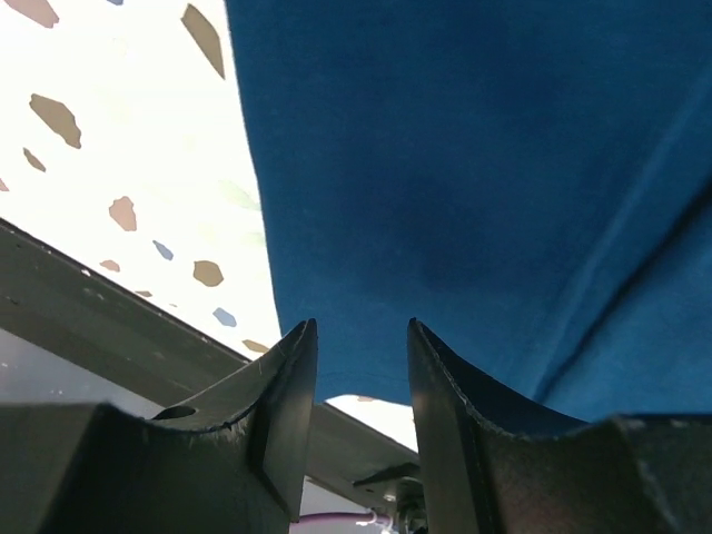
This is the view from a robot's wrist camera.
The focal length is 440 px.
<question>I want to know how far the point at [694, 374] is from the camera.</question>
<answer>0.165 meters</answer>
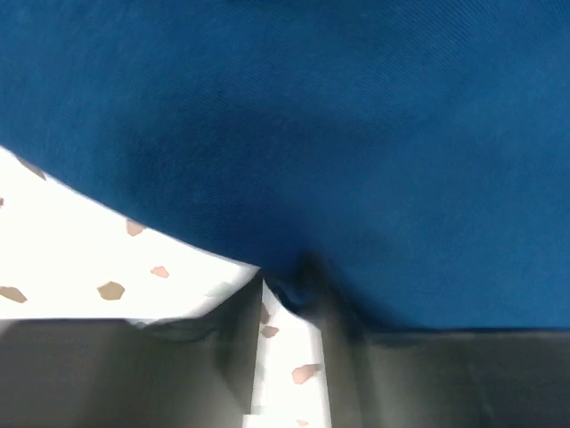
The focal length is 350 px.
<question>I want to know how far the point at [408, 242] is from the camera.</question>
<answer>0.148 meters</answer>
